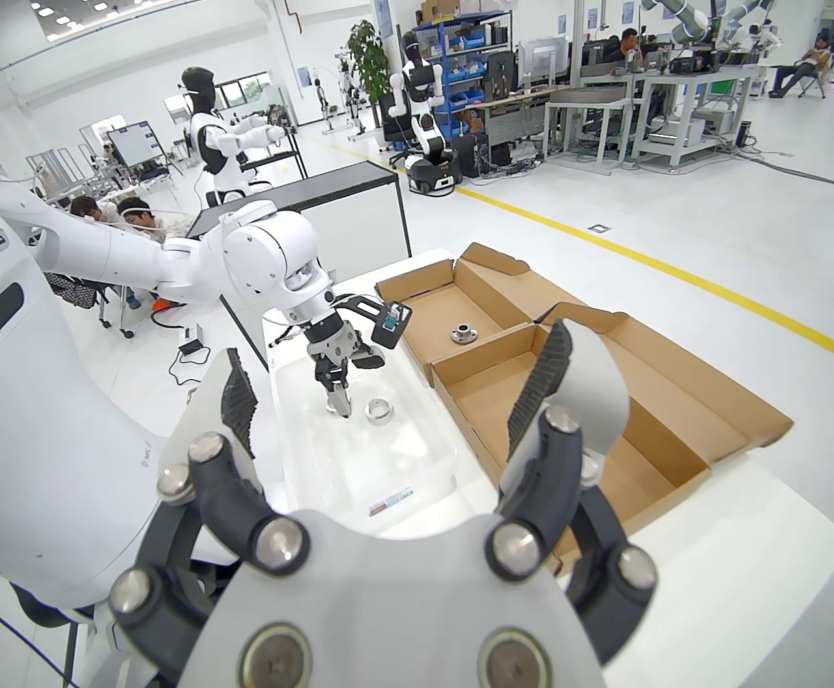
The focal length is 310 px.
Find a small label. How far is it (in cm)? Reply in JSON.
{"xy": [406, 493], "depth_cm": 44.0}
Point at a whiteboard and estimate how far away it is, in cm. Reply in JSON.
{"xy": [137, 144], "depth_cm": 405.9}
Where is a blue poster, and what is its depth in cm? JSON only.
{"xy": [383, 15], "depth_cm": 425.7}
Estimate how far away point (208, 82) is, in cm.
166.1
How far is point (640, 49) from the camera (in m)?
3.437
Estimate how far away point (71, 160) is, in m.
4.676
